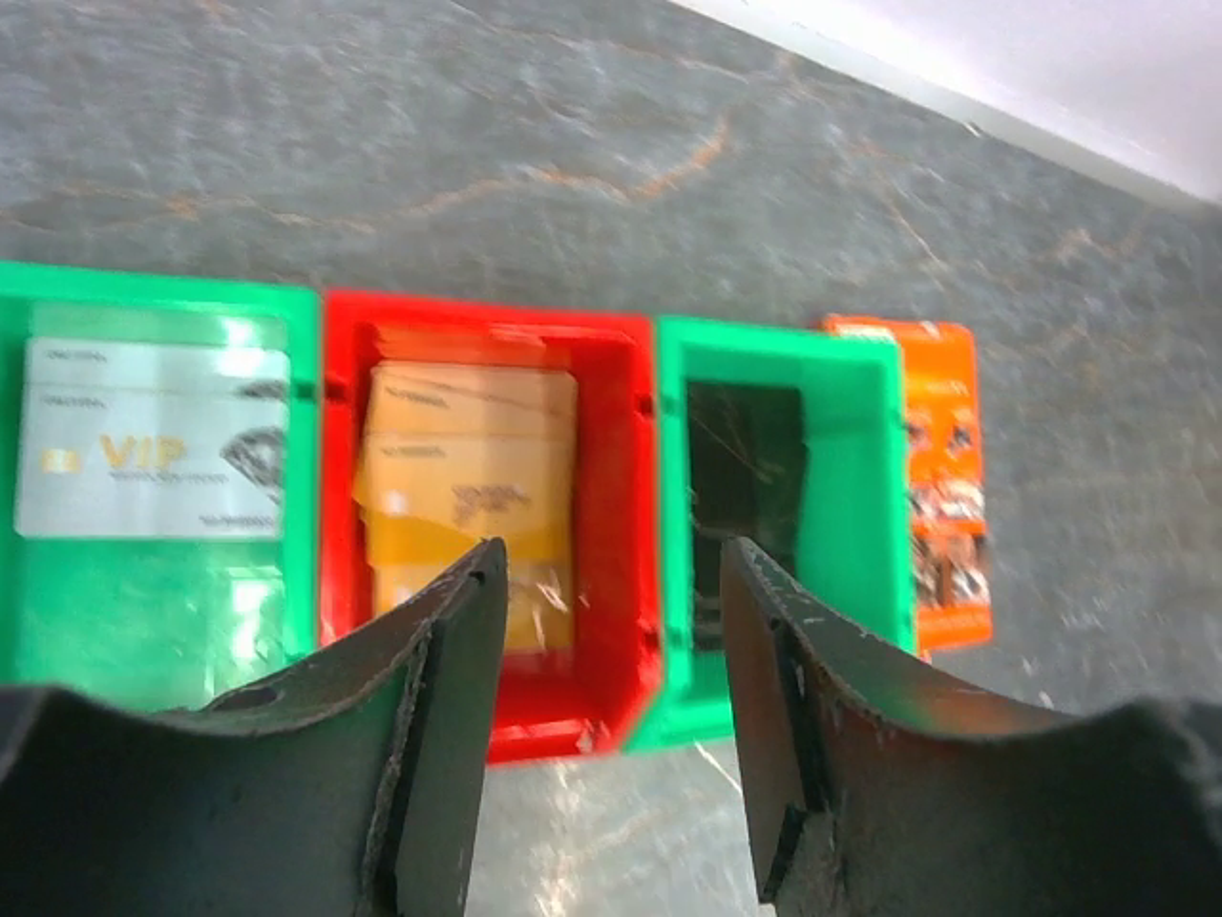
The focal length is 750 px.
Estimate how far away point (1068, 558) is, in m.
0.472
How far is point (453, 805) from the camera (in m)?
0.099
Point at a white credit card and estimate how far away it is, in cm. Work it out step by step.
Location: (117, 463)
Edge pixels: (147, 537), (156, 392)
Apparent size = √((156 − 147)² + (537 − 392)²) = 145 px
Real size ≈ 5.4 cm
Depth = focal length × real size ÷ apparent size = 750 × 5.4 ÷ 145 = 27.9 cm
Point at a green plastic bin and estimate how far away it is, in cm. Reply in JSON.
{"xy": [850, 526], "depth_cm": 35.2}
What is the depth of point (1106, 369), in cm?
49.9
